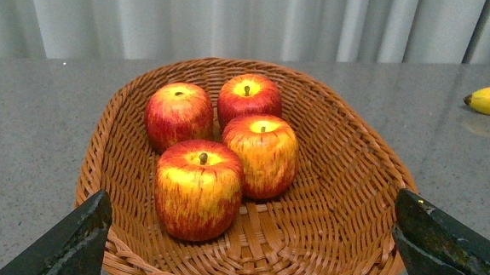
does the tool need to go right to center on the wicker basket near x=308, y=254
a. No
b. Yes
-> b.
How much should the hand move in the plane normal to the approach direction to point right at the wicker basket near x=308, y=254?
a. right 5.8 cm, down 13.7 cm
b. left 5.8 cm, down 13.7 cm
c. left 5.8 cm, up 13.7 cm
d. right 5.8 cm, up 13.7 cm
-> a.
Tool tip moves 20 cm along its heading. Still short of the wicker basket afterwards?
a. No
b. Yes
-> a.
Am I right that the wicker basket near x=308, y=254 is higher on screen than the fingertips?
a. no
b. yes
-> a.
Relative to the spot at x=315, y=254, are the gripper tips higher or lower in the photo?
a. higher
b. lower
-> a.
